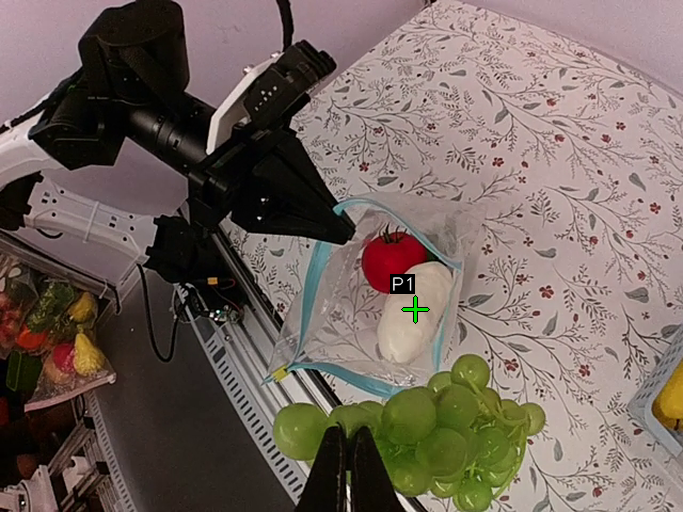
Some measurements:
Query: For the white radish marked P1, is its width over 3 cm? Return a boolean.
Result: True
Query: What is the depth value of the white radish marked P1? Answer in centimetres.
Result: Around 33.0 cm.
